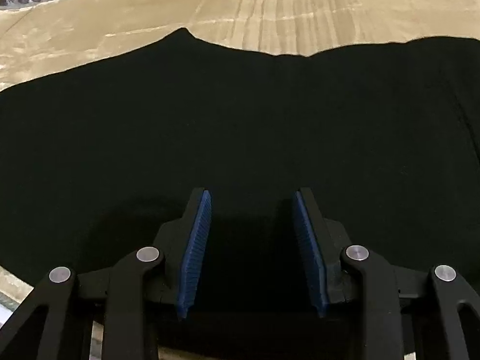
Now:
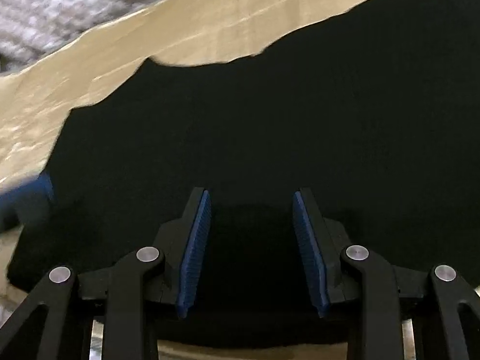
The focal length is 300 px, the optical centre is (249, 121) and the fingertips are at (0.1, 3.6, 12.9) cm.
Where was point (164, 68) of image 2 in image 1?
[200, 43]
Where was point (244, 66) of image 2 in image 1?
[289, 63]
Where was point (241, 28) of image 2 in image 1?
[285, 25]
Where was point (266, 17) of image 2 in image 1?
[314, 22]
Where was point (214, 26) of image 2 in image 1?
[255, 15]
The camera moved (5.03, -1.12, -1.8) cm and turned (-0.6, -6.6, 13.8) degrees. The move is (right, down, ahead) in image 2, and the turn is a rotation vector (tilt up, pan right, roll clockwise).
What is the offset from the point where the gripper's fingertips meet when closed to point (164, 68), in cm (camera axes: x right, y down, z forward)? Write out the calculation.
Match in image 1: (200, 43)
Lens distortion: small
Without the rotation = (200, 43) rotated by (0.6, 6.6, -13.8) degrees = (217, 51)
Disparity in x = 217 - 164 = 53 px
Pixels from centre = 217 - 249 = -32 px
Depth = (focal length · move right - pixels from centre · move ahead) / disparity = (300 · 5.03 - (-32) · (-1.8)) / 53 = (1509 - 57.6) / 53 = 1451.4 / 53 = 27.4 cm
Right of the camera ≈ -8.1 cm
Down from the camera ≈ -5.0 cm
Offset = (right, down, depth) - fingertips = (-8.1, -5.0, 27.4) - (0.1, 3.6, 12.9) = (-8.2, -8.6, 14.5) cm
Between the fingers? no
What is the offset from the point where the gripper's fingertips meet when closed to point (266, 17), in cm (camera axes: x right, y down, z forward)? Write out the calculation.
Match in image 1: (314, 22)
Lens distortion: small
Without the rotation = (314, 22) rotated by (0.6, 6.6, -13.8) degrees = (324, -2)
Disparity in x = 324 - 266 = 58 px
Pixels from centre = 324 - 249 = 75 px
Depth = (focal length · move right - pixels from centre · move ahead) / disparity = (300 · 5.03 - 75 · (-1.8)) / 58 = (1509 - (-135)) / 58 = 1644 / 58 = 28.3 cm
Right of the camera ≈ 1.7 cm
Down from the camera ≈ -10.3 cm
Offset = (right, down, depth) - fingertips = (1.7, -10.3, 28.3) - (0.1, 3.6, 12.9) = (1.6, -13.9, 15.4) cm
Between the fingers? no
